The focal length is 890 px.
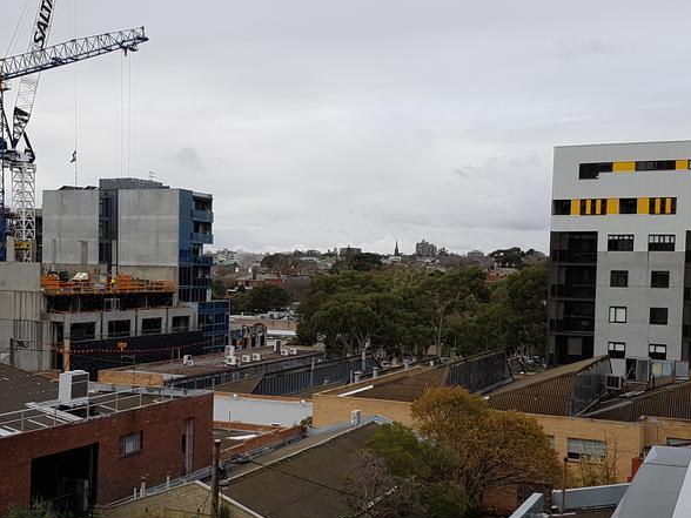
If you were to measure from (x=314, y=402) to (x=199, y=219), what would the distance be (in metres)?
40.2

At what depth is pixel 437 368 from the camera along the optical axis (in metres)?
34.6

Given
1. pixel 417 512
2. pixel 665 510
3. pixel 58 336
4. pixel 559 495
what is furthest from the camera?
pixel 58 336

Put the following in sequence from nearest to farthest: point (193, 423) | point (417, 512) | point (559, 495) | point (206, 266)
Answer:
point (559, 495), point (417, 512), point (193, 423), point (206, 266)

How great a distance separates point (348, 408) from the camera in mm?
27674

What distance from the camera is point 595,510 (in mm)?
13471

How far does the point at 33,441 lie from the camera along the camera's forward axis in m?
17.1

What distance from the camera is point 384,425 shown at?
2231 centimetres

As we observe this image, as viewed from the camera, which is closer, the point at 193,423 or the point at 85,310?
the point at 193,423

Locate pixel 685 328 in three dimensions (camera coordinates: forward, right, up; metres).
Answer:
(41.89, 15.65, -3.23)

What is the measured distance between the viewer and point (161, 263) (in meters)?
63.9

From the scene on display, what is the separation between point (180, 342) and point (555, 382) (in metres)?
35.7

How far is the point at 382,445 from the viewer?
2021 cm

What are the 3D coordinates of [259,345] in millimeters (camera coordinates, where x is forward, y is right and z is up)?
(68886, -6737, -6773)

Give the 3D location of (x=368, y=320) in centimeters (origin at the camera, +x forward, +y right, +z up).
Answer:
(5228, 132, -360)

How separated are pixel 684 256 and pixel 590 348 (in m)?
6.33

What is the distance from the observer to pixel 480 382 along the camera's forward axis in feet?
114

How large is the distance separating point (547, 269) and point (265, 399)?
89.0ft

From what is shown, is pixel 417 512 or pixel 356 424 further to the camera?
pixel 356 424

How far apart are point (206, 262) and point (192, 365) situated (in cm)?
2017

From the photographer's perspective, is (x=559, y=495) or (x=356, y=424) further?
(x=356, y=424)

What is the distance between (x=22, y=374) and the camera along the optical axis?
23881 mm

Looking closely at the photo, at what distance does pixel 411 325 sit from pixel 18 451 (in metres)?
38.7
